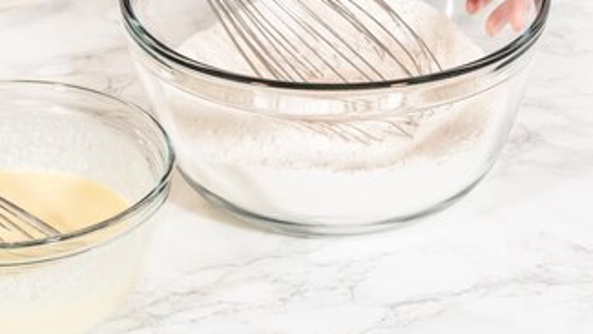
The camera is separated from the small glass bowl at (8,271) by 1.19 m.
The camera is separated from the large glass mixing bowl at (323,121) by 1.26 m.
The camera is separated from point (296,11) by 1.40 m.
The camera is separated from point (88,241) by 1.21 m.
